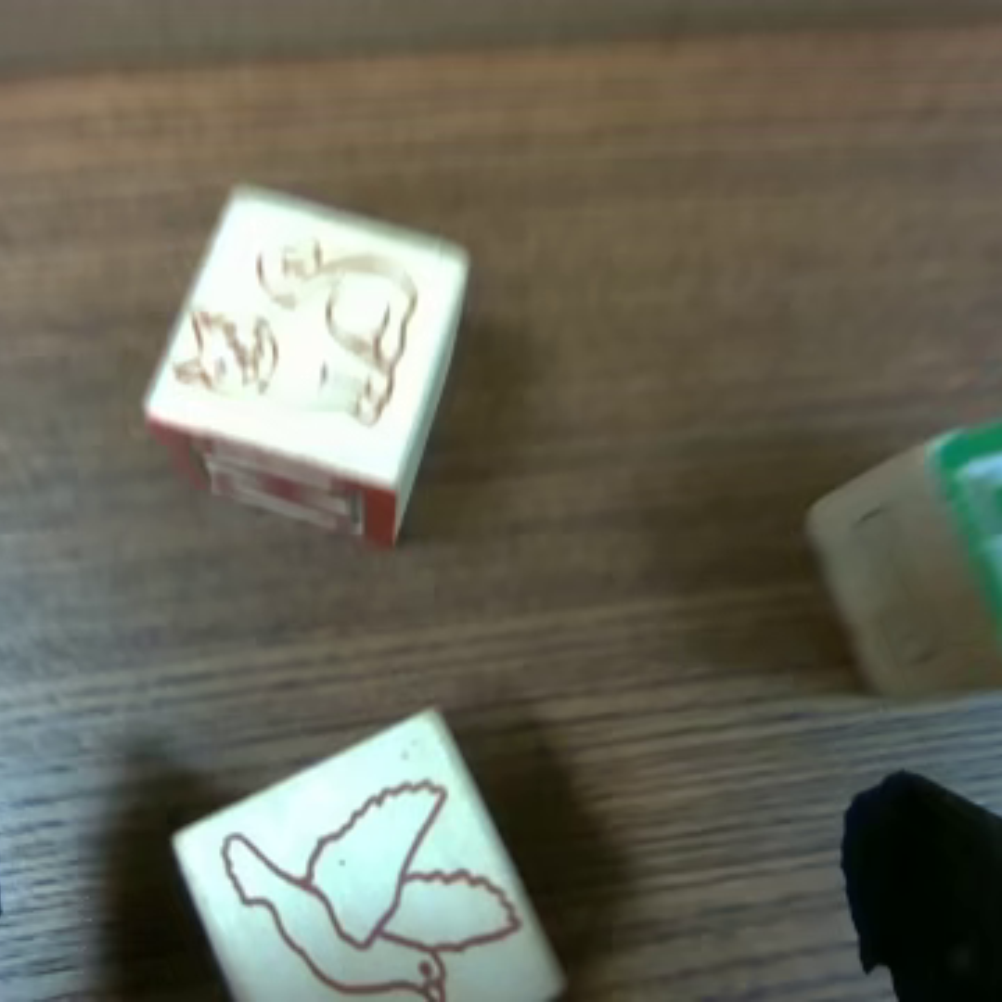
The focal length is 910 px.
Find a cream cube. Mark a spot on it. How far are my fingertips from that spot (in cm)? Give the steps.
Where the fingertips would meet: pixel (427, 823), depth: about 9.5 cm
Cream cube: pixel (296, 391), depth: about 10.1 cm
Ahead = object depth - fingertip depth = 10.1 - 9.5 = 0.6 cm
Right of the fingertips: about -1.5 cm
Down from the fingertips: about -4.6 cm
Total distance = sqrt(ahead^2 + right^2 + down^2) = sqrt(0.6^2 + (-1.5)^2 + (-4.6)^2) = 4.9 cm
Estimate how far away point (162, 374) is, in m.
0.101
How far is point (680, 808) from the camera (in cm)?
12.2
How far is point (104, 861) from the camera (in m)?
0.116
